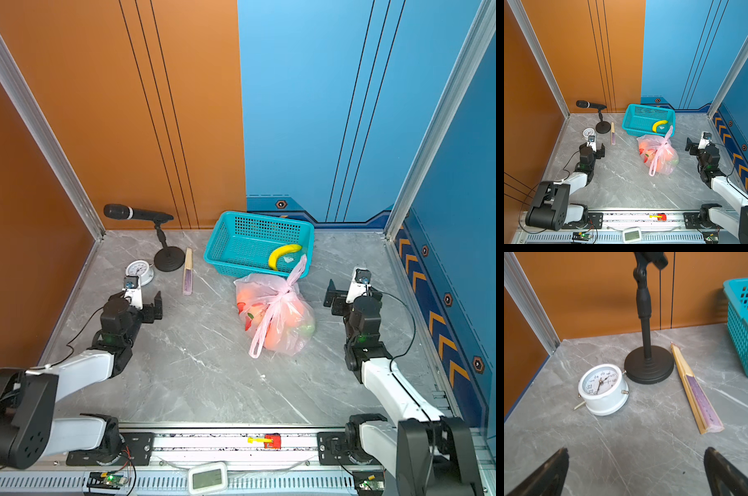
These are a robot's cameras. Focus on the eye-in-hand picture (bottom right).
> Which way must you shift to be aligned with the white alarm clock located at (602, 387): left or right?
left
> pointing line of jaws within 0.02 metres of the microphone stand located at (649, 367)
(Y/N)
N
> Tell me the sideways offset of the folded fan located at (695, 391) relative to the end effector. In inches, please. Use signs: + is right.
+4.1
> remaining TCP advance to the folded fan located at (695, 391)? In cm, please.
14.5
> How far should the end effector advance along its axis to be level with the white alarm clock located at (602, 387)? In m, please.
0.156
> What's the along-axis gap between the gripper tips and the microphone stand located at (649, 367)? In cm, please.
21.6
